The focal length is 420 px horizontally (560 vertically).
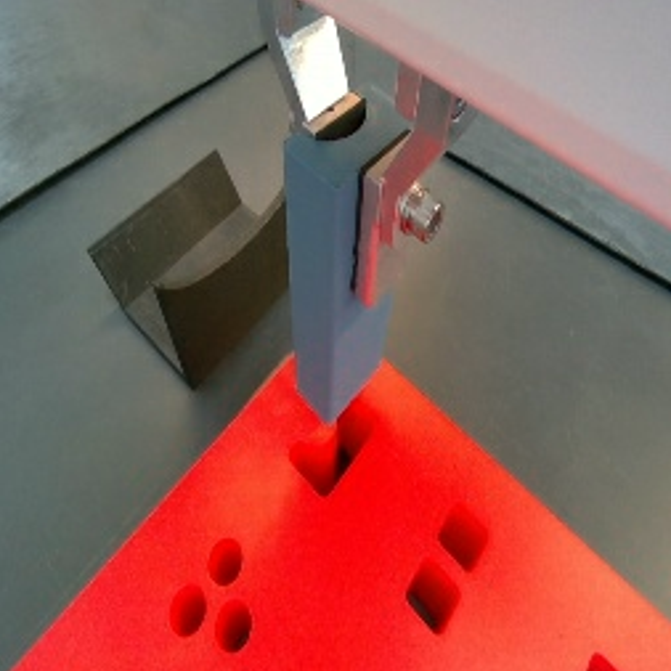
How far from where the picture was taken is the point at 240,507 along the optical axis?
190 mm

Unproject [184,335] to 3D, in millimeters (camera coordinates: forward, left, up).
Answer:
(249, 91, 0)

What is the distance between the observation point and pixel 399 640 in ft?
0.54

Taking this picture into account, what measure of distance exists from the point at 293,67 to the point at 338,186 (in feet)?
0.10

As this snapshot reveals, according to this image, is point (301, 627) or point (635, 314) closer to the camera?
point (301, 627)

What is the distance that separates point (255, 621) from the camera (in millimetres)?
168

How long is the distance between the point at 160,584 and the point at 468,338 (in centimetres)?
22.7

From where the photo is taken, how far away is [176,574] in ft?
0.58

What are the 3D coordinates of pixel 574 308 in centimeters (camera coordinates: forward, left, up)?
(31.7, -18.1, 1.5)

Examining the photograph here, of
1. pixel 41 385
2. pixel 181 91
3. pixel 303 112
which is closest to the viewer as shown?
pixel 303 112

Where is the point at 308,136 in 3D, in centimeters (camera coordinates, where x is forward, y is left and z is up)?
(12.4, 0.8, 4.5)

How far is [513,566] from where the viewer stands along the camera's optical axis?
0.18 m

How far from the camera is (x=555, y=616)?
171 millimetres

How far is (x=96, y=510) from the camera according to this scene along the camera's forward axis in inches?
9.34

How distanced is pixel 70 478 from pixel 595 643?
0.28m

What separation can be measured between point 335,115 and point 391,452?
124 mm

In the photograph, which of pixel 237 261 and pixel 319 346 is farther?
pixel 237 261

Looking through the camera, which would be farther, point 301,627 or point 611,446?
point 611,446

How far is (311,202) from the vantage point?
0.404ft

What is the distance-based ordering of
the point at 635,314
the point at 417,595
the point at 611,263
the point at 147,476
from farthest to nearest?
the point at 611,263, the point at 635,314, the point at 147,476, the point at 417,595

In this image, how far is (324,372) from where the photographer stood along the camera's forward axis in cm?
17.0

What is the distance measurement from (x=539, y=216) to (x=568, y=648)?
0.28m

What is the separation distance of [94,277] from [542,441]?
33.8 centimetres
